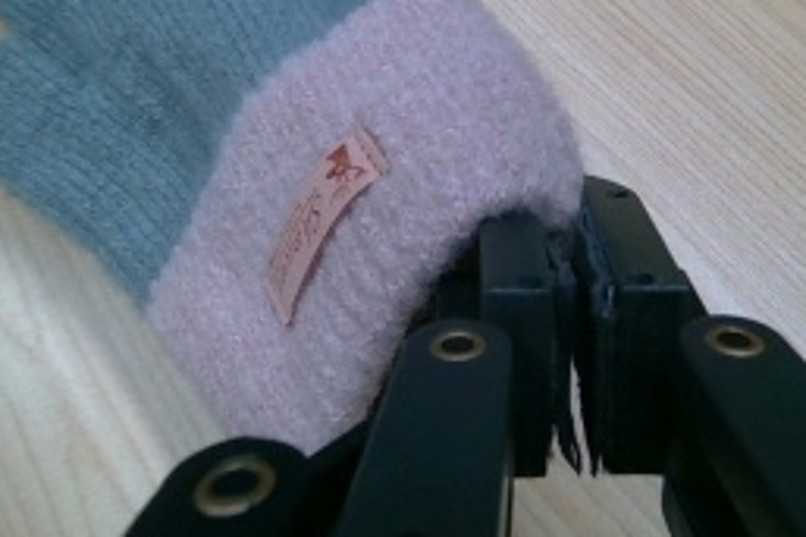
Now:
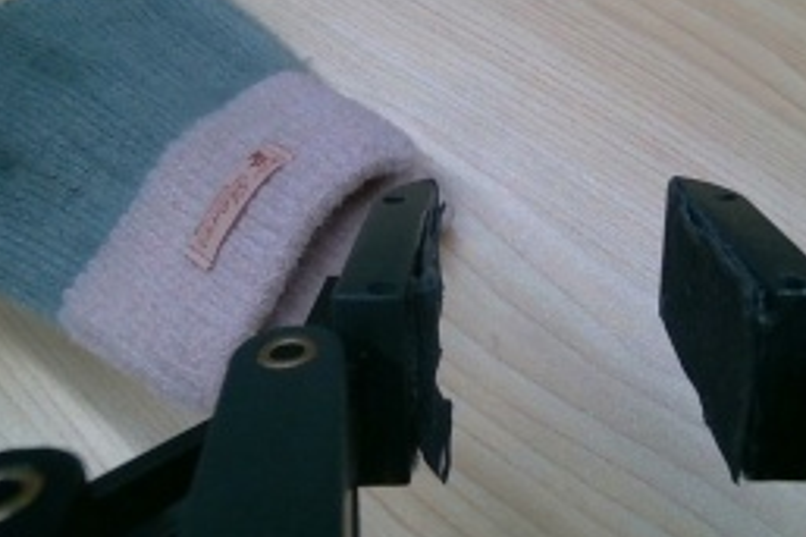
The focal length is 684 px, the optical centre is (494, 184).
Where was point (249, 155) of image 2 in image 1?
moved
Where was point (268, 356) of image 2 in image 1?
on the gripper
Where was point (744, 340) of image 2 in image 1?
on the gripper
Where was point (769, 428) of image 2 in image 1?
on the gripper
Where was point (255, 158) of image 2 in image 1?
moved
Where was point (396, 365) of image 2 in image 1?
on the gripper
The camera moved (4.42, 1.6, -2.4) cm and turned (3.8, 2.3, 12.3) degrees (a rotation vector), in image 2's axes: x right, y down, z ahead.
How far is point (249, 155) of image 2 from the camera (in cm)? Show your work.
Same point in image 1: it moved, so can't triangulate
Depth by eye ≈ 16.1 cm
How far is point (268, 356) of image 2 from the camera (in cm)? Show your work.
Same point in image 1: it moves with the camera, so can't triangulate
Depth by eye ≈ 6.9 cm
